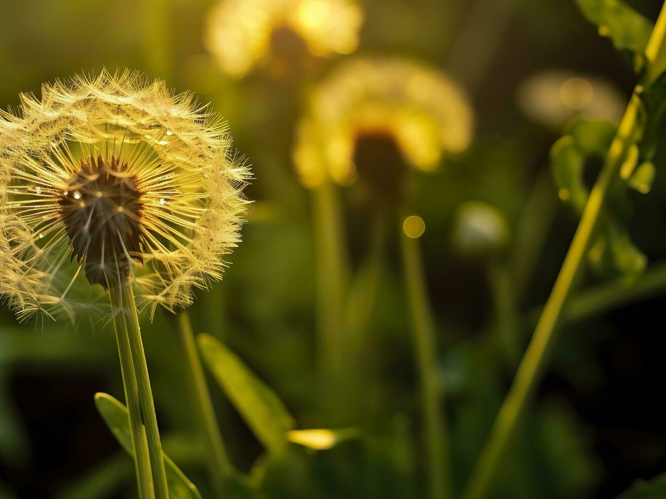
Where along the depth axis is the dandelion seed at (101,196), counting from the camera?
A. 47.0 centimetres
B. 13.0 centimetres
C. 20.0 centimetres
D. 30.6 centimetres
B. 13.0 centimetres
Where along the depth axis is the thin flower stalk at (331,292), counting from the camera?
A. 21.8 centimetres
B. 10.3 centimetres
A. 21.8 centimetres
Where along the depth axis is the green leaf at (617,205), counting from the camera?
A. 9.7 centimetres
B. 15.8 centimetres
B. 15.8 centimetres
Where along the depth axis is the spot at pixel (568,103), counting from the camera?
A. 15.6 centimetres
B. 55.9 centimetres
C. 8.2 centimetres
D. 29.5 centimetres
D. 29.5 centimetres
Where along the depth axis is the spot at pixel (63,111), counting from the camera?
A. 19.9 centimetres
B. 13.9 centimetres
B. 13.9 centimetres
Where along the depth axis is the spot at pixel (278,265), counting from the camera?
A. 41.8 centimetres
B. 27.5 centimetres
B. 27.5 centimetres
